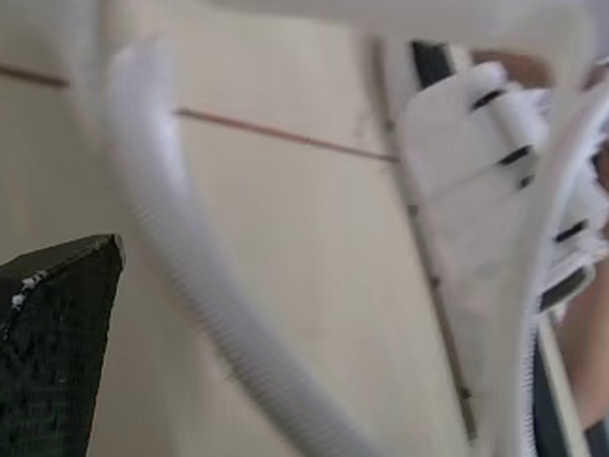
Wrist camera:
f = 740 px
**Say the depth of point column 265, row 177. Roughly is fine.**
Somewhere near 8 inches.

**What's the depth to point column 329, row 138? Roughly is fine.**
Its depth is about 10 inches.

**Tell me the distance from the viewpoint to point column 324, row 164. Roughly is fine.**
Depth: 9 inches.

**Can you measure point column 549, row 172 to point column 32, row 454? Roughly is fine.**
The distance is about 3 inches.

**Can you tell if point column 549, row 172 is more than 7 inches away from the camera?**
No.

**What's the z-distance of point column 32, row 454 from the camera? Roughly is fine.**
3 inches or so.

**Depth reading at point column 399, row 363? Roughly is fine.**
About 10 inches from the camera.

